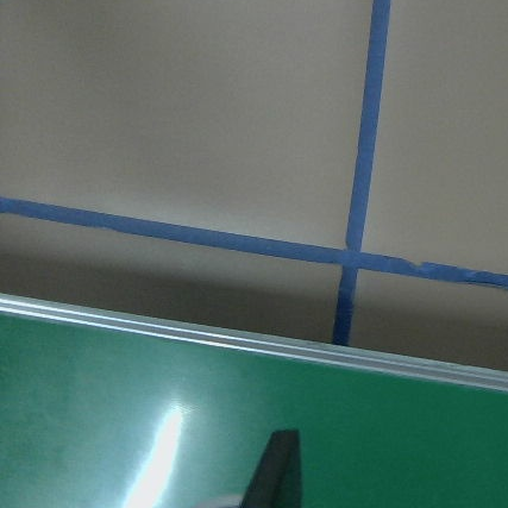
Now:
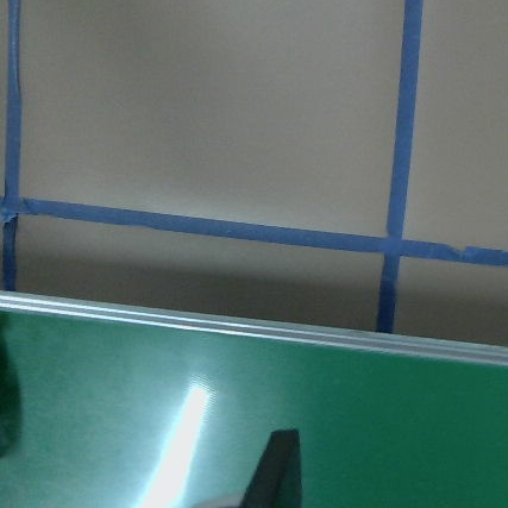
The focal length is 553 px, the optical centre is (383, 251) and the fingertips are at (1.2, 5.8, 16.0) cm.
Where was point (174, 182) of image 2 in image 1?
[139, 187]
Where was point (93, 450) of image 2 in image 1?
[72, 453]
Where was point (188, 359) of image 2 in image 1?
[167, 367]
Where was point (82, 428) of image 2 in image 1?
[59, 431]
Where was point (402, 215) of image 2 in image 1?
[361, 229]
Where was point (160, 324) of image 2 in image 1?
[135, 330]
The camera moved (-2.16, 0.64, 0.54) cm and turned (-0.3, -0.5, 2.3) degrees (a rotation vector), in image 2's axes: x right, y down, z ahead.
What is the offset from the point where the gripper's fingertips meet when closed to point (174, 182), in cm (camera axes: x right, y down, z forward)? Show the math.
In image 1: (139, 187)
Lens distortion: small
With the camera's turn undone = (139, 187) rotated by (0.3, 0.5, -2.3) degrees = (142, 194)
Shift in x = 142 − 174 = -32 px
Pixels from centre = 142 − 383 = -241 px
Depth = (focal length × move right − pixels from centre × move ahead) / shift = (553 × (-2.16) − (-241) × 0.54) / (-32) = (-1194.48 − (-130.14)) / (-32) = -1064.34 / (-32) = 33.3 cm
Right of the camera = (x − centre x) × depth / focal length = (174 − 383) × 33.3 / 553 = -12.6 cm
Down from the camera = (y − centre y) × depth / focal length = (182 − 251) × 33.3 / 553 = -4.2 cm
Offset = (right, down, depth) − fingertips = (-12.6, -4.2, 33.3) − (1.2, 5.8, 16.0) = (-13.8, -10.0, 17.3) cm
Between the fingers? no
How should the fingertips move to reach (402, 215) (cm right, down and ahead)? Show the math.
In image 1: (361, 229)
Lens distortion: small
With the camera's turn undone = (361, 229) rotated by (0.3, 0.5, -2.3) degrees = (365, 227)
Shift in x = 365 − 402 = -37 px
Pixels from centre = 365 − 383 = -18 px
Depth = (focal length × move right − pixels from centre × move ahead) / shift = (553 × (-2.16) − (-18) × 0.54) / (-37) = (-1194.48 − (-9.72)) / (-37) = -1184.76 / (-37) = 32.0 cm
Right of the camera = (x − centre x) × depth / focal length = (402 − 383) × 32.0 / 553 = 1.1 cm
Down from the camera = (y − centre y) × depth / focal length = (215 − 251) × 32.0 / 553 = -2.1 cm
Offset = (right, down, depth) − fingertips = (1.1, -2.1, 32.0) − (1.2, 5.8, 16.0) = (-0.1, -7.9, 16.0) cm
Between the fingers? no
